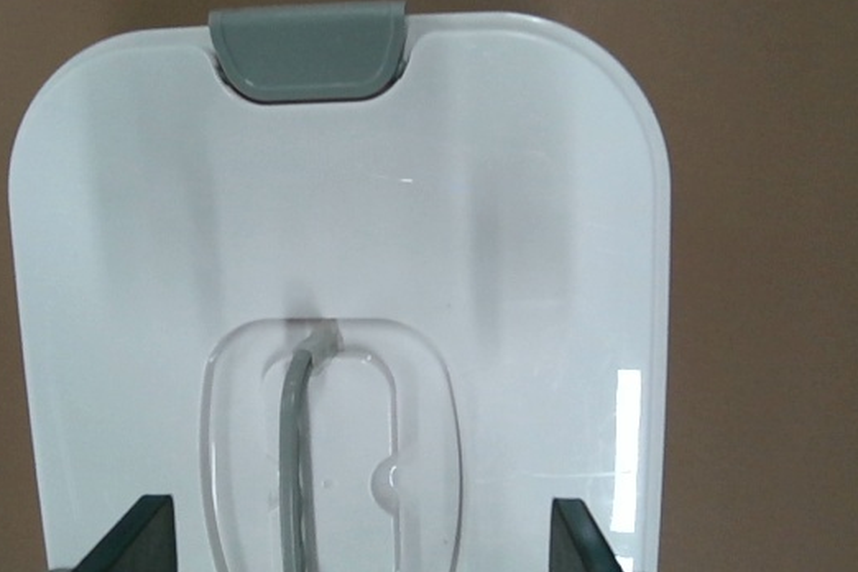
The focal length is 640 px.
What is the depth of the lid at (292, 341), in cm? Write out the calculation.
Real span ≈ 23.2 cm
Opposite edges: (23, 341), (664, 341)
Apparent span = 664 − 23 = 641 px
Depth = focal length × real span ÷ apparent span = 640 × 23.2 ÷ 641 = 23.2 cm
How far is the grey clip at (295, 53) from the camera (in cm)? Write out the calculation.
Real span ≈ 6.0 cm
Opposite edges: (219, 57), (403, 49)
Apparent span = √((403 − 219)² + (57 − 49)²) = 184 px
Depth = focal length × real span ÷ apparent span = 640 × 6.0 ÷ 184 = 20.9 cm
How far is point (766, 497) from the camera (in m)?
0.361
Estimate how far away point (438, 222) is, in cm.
21.6
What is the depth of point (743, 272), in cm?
34.6
